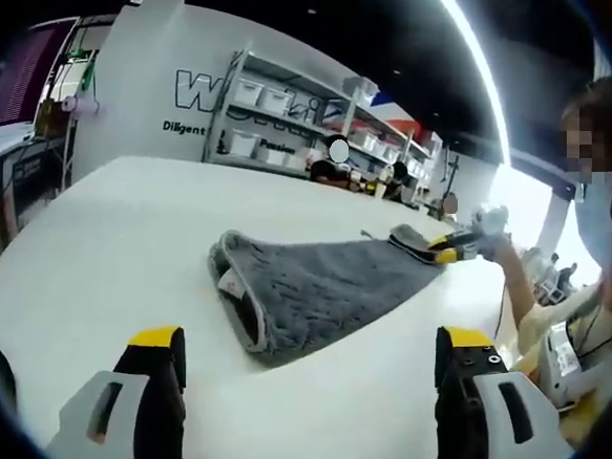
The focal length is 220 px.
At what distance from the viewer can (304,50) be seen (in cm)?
242.2

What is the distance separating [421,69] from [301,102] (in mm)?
1916

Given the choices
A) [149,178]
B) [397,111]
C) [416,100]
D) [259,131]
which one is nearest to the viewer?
[149,178]

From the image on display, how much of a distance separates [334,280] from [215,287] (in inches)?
5.66

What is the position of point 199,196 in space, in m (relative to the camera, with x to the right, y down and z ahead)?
(-0.248, -0.078, 0.477)

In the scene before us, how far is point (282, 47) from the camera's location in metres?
2.256

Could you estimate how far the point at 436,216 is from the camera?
6.876 ft

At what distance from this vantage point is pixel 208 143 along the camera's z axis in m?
2.331

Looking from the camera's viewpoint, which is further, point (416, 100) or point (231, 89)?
point (416, 100)

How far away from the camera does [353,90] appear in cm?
265.5

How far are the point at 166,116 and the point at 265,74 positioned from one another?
4.286ft

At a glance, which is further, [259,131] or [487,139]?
[487,139]

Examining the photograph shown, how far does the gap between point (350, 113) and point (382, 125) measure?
3.369 feet

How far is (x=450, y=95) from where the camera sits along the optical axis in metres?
2.708

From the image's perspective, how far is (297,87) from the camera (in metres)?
2.625

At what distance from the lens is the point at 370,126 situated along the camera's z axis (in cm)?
363.9

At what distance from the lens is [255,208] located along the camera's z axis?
0.510 metres

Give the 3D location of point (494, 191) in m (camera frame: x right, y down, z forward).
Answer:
(4.934, -1.036, 4.198)

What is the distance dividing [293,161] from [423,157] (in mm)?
3736

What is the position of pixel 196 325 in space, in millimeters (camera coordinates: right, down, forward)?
(-91, 79, 156)

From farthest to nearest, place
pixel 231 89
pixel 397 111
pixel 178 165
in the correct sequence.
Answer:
pixel 397 111 → pixel 231 89 → pixel 178 165

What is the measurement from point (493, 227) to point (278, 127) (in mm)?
2924

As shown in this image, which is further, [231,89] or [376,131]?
[376,131]
